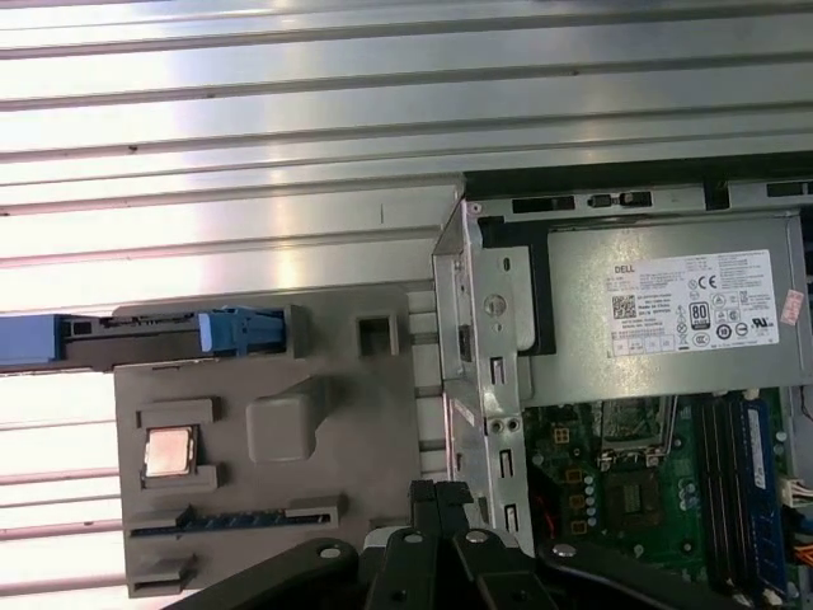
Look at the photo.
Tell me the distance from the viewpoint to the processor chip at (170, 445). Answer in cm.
The camera is 35.5 cm from the processor chip at (170, 445).

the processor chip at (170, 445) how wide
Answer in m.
0.034 m or so.

